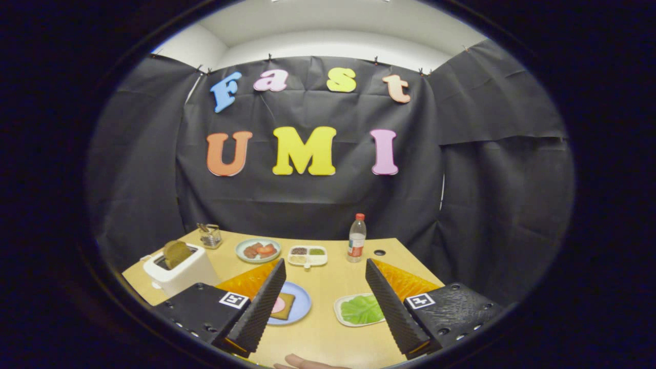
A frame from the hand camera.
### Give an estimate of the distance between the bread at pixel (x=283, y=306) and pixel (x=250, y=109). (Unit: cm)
111.7 centimeters

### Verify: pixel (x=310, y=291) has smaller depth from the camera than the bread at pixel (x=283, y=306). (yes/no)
no

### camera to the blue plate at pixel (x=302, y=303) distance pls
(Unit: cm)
31.9 centimeters

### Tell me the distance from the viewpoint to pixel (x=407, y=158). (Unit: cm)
90.9 centimeters

